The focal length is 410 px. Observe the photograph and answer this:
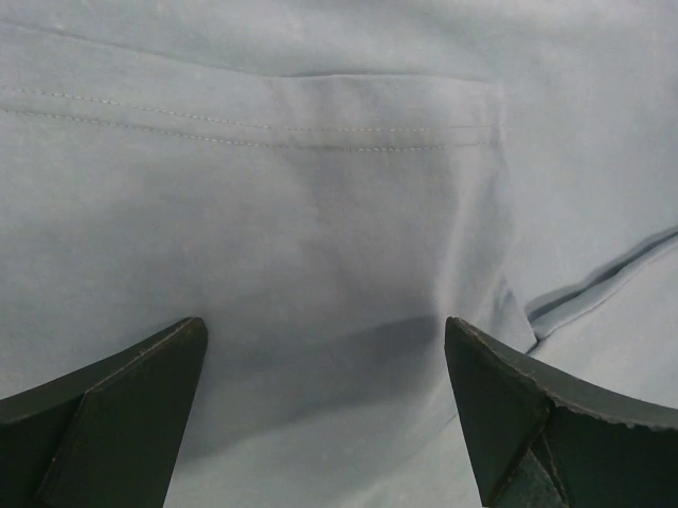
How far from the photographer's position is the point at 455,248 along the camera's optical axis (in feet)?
0.59

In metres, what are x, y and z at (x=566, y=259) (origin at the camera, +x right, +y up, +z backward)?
(0.106, -0.001, -0.198)

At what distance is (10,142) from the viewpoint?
127 mm

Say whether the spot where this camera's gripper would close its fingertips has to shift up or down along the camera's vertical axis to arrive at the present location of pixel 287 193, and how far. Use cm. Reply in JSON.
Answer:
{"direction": "up", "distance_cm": 4.8}

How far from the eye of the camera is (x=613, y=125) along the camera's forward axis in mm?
196

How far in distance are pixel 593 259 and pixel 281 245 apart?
0.15 meters

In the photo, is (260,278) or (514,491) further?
(260,278)

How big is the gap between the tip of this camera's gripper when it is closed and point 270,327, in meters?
0.02

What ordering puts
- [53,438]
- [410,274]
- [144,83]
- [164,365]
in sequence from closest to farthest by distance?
[53,438]
[164,365]
[144,83]
[410,274]

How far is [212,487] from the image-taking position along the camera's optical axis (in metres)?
0.16

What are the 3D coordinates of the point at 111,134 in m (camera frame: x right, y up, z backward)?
(-0.077, 0.040, -0.135)

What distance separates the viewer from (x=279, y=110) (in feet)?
0.49

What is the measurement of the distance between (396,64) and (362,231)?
6.7 cm

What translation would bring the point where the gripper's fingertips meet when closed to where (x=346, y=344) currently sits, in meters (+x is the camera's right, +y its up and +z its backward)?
(0.009, -0.011, -0.021)

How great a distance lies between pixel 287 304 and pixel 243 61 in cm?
8.9

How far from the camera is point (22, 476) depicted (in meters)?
0.06

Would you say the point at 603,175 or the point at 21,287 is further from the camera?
the point at 603,175

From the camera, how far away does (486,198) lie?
18.1cm

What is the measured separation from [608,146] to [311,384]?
17.8 centimetres

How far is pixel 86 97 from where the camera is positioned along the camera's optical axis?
13.1cm

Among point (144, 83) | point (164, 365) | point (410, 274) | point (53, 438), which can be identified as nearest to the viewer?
point (53, 438)

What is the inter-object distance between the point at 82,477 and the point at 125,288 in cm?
7.6

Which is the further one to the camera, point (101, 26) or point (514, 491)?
point (101, 26)

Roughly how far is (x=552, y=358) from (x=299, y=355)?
0.13 metres

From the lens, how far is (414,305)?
17.6cm

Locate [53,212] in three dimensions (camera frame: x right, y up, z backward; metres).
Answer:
(-0.095, 0.015, -0.133)

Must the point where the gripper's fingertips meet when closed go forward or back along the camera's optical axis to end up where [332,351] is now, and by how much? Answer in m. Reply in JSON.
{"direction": "forward", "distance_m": 0.020}
